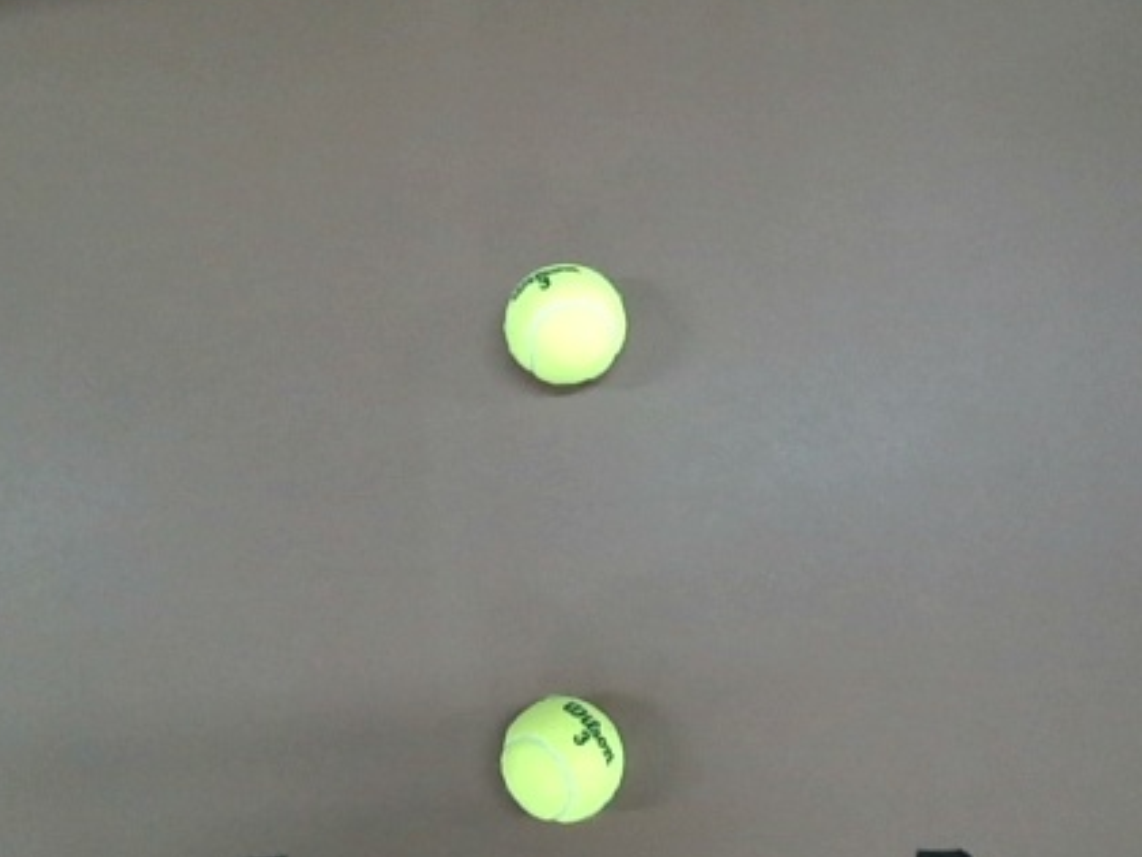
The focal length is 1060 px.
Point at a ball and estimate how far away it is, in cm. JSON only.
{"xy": [564, 757], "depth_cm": 56.2}
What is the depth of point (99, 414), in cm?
63.1
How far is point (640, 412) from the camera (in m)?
0.631
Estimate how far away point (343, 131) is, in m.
0.638
